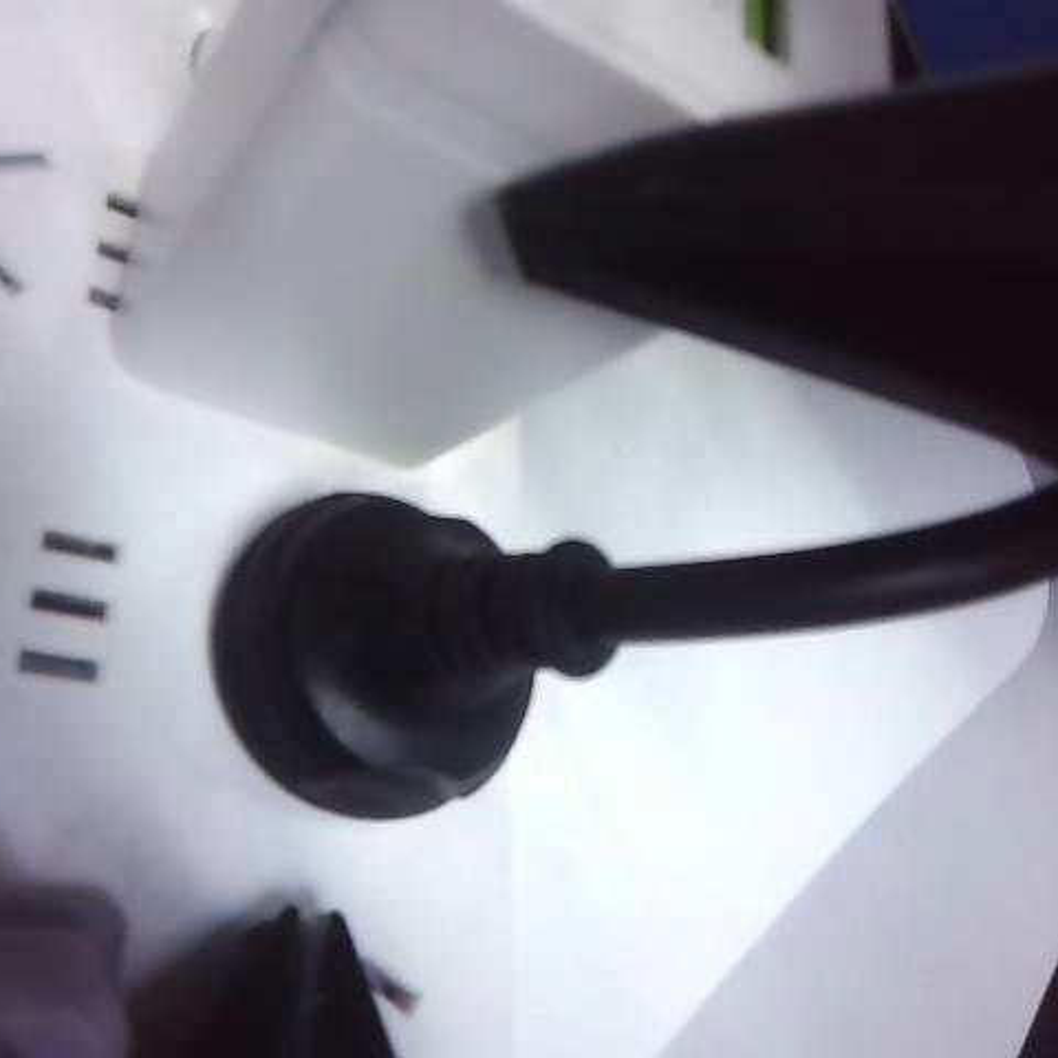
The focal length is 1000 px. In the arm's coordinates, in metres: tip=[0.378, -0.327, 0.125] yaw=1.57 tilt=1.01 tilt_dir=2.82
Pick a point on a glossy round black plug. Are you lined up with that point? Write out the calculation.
Glossy round black plug: pixel (355, 655)
Where the gripper would land if lowered straight down: (277, 935)
Gap right in the image ≈ 0.000 m
Gap up in the image ≈ 0.025 m
Image right, in the arm's axes = (cos(yaw), sin(yaw)) = (cos(1.57), sin(1.57)) = (0.001, 1.000)
Image up, in the arm's axes = (-sin(yaw), cos(yaw)) = (-1.000, 0.001)
Move = gap right × image right + gap up × image up = 0.000 × (0.001, 1.000) + 0.025 × (-1.000, 0.001) = (-0.025, 0.000) m
New position = tip + move = (0.378, -0.327) + (-0.025, 0.000) = (0.353, -0.327) m
Length of the move = √((-0.025)² + 0.000²) = 0.025 m
Lined up (within 0.02 m)? 0.025 ≥ 0.02, so no
